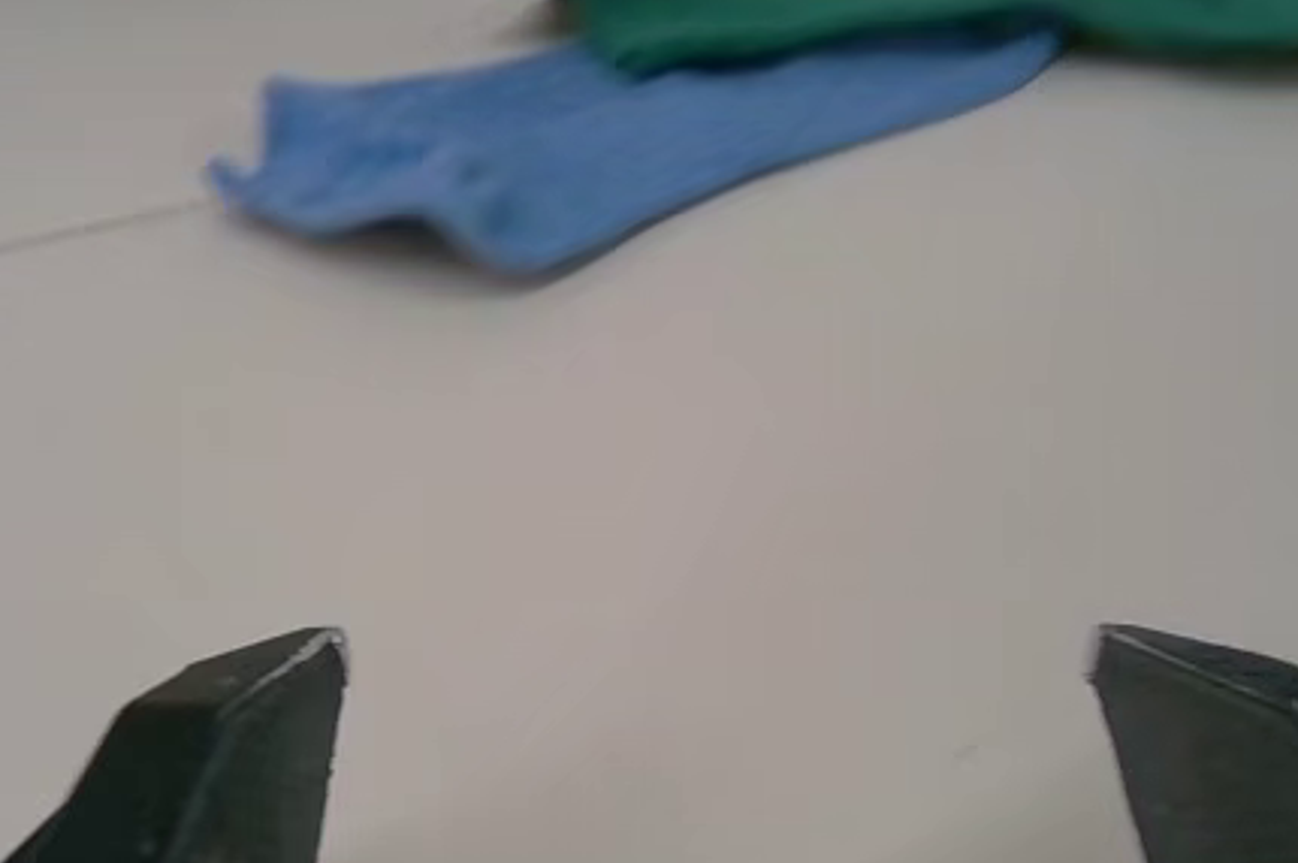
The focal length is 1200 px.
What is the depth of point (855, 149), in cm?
29.7
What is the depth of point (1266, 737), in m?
0.074
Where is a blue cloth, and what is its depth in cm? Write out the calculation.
Location: (544, 158)
Edge pixels: (224, 196), (941, 119)
Size in pixels = sqrt((941 - 224)**2 + (196 - 119)**2) = 721 px
Actual size ~ 17.8 cm
Distance = focal length * actual size / size in pixels = 1200 * 17.8 / 721 = 29.6 cm
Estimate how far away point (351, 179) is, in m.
0.266
